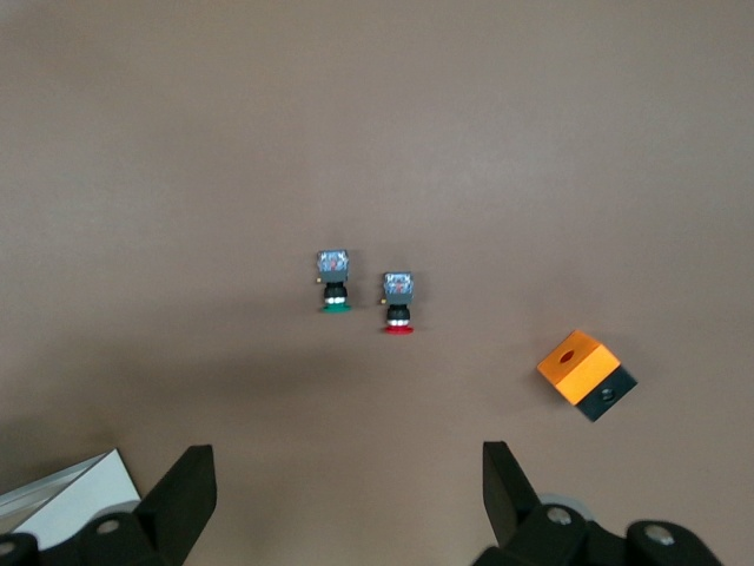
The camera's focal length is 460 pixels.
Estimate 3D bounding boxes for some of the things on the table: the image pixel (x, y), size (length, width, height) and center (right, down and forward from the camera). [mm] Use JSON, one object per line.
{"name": "orange and black block", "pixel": [581, 368], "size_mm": [73, 73, 78], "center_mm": [251, 108, 555]}
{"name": "small robot figurine", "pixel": [332, 264], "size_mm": [75, 35, 26], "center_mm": [-54, -3, 582]}

